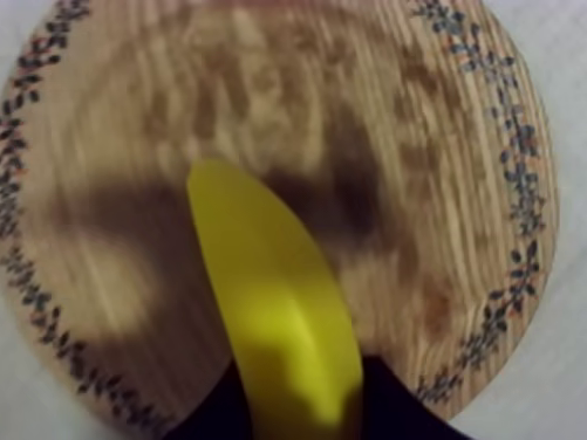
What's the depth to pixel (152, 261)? The camera is 24.3 cm from pixel (152, 261).
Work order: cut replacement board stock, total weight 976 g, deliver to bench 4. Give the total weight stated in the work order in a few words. 976 g
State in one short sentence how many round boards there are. There is one round board.
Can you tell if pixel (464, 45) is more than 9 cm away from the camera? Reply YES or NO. YES
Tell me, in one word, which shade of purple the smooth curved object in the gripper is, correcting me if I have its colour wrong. Yellow
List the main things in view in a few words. Yellow curved object, round patterned board, pale surface, dark gripper
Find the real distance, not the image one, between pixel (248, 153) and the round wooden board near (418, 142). They're about 8.9 cm apart.
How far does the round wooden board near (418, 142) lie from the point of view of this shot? That's 22.7 cm.
